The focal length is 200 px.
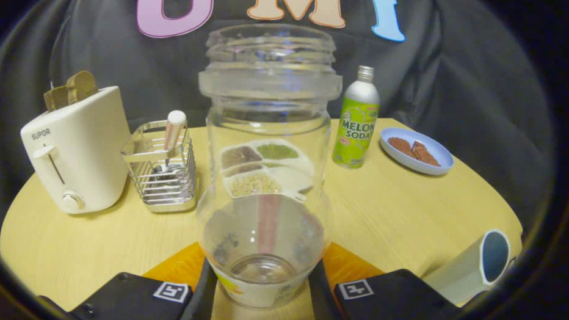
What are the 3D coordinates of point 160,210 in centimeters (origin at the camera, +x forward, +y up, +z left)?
(20.1, -7.1, 14.8)

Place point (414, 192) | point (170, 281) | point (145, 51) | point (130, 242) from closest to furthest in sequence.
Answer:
1. point (170, 281)
2. point (130, 242)
3. point (414, 192)
4. point (145, 51)

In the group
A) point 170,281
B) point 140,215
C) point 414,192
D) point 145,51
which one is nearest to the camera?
point 170,281

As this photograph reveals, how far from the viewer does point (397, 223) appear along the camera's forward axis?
0.755 ft

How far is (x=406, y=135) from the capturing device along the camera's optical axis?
0.47 m

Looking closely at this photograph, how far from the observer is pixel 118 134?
0.24 meters

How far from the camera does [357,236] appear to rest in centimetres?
21.3

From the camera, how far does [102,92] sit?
0.18 metres

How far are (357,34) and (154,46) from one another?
684 millimetres

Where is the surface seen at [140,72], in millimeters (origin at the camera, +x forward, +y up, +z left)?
(449, 320, 444)

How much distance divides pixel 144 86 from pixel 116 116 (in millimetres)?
353

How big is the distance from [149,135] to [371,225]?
0.50 metres

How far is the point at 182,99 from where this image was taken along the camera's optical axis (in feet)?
1.77

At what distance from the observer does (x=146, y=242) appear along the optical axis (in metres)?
0.16

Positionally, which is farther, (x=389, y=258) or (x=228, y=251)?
(x=389, y=258)

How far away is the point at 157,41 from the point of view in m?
0.41

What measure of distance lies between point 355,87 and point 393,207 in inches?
8.51

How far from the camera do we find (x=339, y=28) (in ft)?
1.72

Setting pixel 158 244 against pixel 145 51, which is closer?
pixel 158 244

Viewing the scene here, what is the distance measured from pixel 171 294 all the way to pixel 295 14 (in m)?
0.72

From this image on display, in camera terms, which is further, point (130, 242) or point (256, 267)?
point (130, 242)

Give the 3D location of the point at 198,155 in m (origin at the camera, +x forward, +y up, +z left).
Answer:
(0.338, 0.010, 0.156)

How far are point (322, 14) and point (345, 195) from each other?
0.64 m
